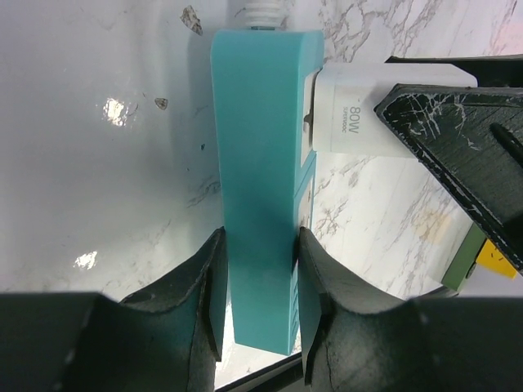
Is the teal power strip at [264, 69] less than 0.04 m from where the fingers end? Write 1 for yes and 0 for no.
=> 0
